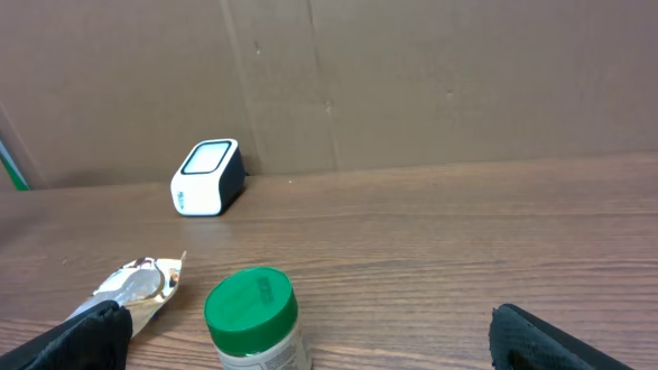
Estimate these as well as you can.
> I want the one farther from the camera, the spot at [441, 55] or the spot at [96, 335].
spot at [441, 55]
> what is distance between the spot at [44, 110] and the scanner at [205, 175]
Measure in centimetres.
48.7
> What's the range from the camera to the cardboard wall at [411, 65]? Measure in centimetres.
55.8
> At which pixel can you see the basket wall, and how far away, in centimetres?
Basket wall not visible.
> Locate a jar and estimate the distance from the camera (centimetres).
[256, 323], 23.8 centimeters
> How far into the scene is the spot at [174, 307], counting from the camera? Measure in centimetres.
39.2
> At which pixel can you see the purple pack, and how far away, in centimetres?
No purple pack in this image.
